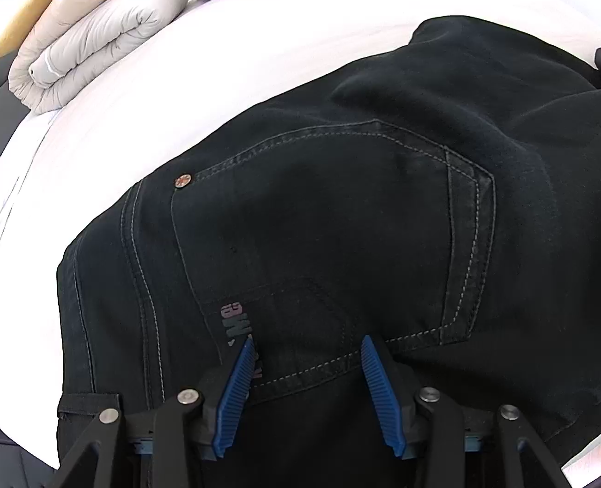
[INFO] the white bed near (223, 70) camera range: 28.6 cm.
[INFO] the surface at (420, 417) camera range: 6.5 cm.
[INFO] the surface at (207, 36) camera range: 39.2 cm.
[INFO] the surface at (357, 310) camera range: 12.0 cm.
